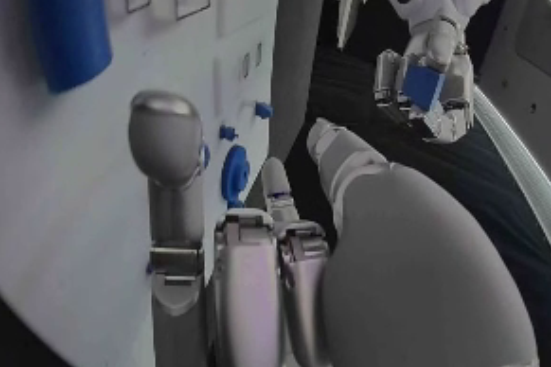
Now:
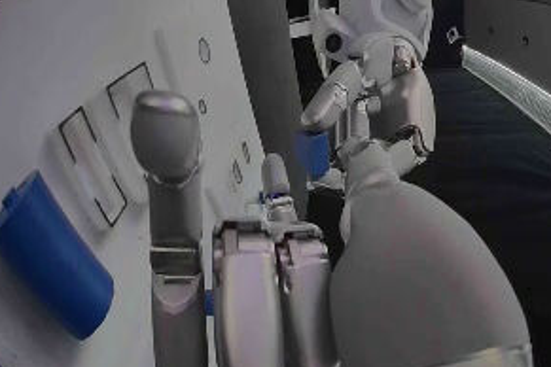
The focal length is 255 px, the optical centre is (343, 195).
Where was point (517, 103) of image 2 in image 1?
[507, 160]
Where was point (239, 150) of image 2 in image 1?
[254, 47]
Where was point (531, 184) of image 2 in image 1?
[498, 236]
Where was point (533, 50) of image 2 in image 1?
[537, 120]
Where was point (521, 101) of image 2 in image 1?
[511, 160]
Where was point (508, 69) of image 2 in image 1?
[509, 125]
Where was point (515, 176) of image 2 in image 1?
[486, 222]
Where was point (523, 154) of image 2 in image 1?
[499, 206]
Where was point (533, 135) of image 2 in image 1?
[512, 195]
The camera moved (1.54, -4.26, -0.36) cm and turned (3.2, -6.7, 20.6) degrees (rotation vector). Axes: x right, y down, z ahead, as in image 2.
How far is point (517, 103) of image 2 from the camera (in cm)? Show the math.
In image 1: (507, 160)
Lens distortion: too large to triangulate
Depth: about 172.0 cm
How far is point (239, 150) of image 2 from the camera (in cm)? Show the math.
In image 1: (254, 47)
Lens distortion: too large to triangulate
Depth: about 30.9 cm
